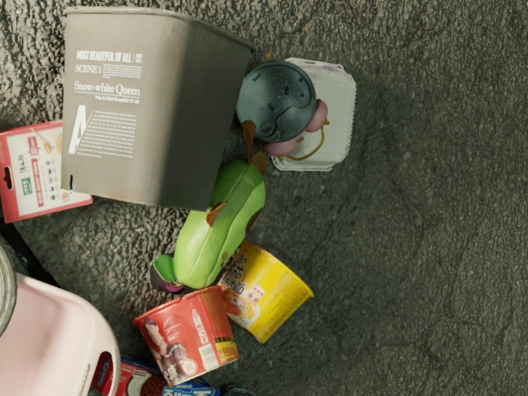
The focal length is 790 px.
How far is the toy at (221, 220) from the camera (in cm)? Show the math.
Edges: (262, 152), (170, 291)
Physical size ≈ 23.5 cm
Size in the image = sqrt((262 - 170)^2 + (291 - 152)^2) = 167 px
Depth = focal length * physical size / size in the image = 790 * 23.5 / 167 = 111.2 cm
